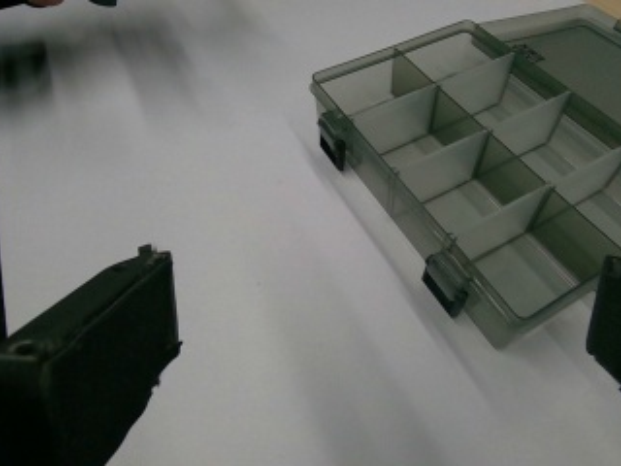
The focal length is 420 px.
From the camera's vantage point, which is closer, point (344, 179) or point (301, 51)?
point (344, 179)

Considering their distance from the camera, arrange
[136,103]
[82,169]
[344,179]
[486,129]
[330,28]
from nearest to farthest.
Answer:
[486,129]
[344,179]
[82,169]
[136,103]
[330,28]

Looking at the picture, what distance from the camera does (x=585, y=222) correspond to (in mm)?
195

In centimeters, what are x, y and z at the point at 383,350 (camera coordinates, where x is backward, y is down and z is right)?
(-21.0, 5.9, 3.7)

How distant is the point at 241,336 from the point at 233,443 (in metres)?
0.051

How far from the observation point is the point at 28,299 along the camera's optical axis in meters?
0.250

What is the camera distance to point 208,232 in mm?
264

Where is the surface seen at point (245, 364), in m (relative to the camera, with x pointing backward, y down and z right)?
(-0.214, 0.066, -0.032)

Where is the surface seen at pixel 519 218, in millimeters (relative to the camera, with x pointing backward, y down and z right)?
(-215, -8, 110)

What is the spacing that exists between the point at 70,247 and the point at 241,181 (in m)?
0.111

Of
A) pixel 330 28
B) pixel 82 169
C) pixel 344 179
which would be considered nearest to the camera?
pixel 344 179

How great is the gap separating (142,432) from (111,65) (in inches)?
12.31

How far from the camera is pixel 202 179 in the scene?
0.948 ft

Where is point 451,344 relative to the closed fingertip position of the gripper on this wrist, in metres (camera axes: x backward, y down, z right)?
(-0.096, 0.050, 0.054)

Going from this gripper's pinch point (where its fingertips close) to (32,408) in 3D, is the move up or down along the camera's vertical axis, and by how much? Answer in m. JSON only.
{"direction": "down", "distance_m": 0.016}

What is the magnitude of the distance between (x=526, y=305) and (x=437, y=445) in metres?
0.085

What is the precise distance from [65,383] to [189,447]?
0.518ft

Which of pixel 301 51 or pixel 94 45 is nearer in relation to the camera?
pixel 301 51

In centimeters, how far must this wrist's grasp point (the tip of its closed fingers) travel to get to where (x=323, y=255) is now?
13.4

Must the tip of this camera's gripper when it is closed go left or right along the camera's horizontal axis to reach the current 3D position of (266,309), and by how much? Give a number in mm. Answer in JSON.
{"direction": "left", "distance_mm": 40}

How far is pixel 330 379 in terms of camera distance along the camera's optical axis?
0.205m

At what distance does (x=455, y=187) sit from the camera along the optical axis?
25.9cm

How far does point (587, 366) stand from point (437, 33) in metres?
0.229

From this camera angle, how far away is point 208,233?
0.263 meters

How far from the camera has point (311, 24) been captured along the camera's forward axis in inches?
15.26

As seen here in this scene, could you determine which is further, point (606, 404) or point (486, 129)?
point (486, 129)

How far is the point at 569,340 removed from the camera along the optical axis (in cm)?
20.1
